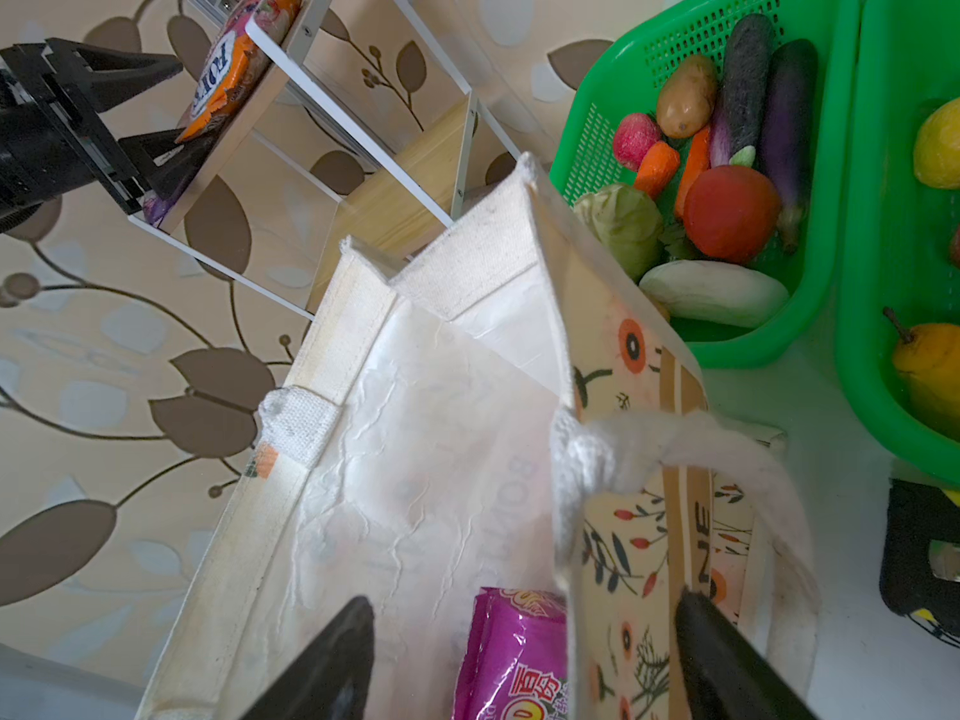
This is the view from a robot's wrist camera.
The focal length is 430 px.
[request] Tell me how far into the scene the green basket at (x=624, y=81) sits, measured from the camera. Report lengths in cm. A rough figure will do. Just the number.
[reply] 49
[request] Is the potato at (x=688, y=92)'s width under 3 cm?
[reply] no
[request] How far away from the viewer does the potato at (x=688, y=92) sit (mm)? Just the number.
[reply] 423
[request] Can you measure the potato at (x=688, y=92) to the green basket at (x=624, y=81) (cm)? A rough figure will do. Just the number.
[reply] 10
